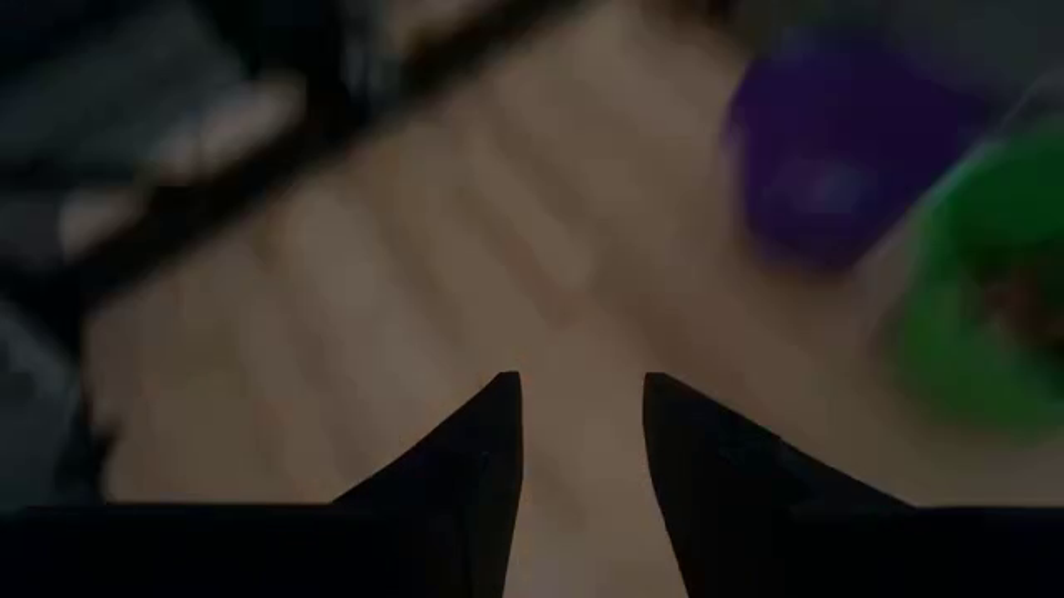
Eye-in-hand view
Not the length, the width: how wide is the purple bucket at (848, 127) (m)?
Probably around 0.157 m.
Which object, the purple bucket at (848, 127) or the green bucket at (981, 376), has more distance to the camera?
Probably the purple bucket.
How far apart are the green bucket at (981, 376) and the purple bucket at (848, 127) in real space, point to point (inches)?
I'd say 8.9 in.
